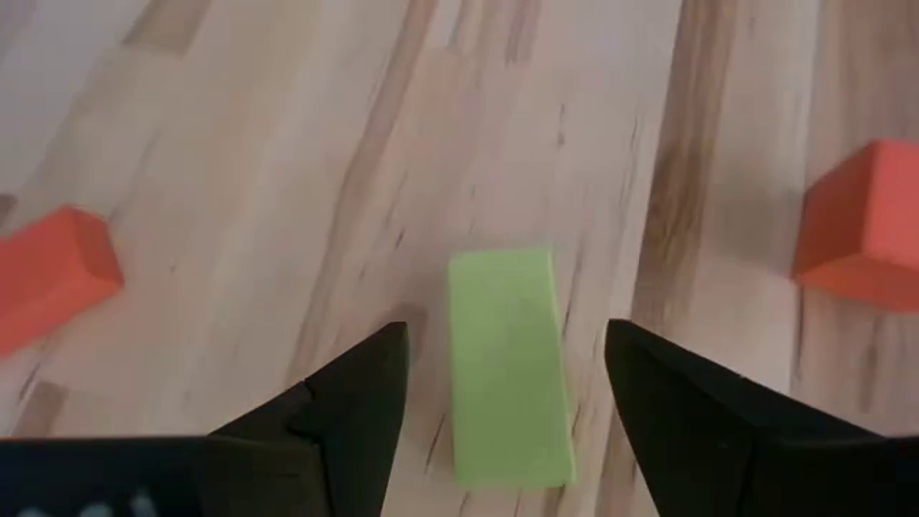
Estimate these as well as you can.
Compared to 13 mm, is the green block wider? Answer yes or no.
Yes.
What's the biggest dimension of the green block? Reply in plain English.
The longest side of the green block is approximately 61 mm.
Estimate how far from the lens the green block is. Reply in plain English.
The distance between the lens and the green block is 121 mm.
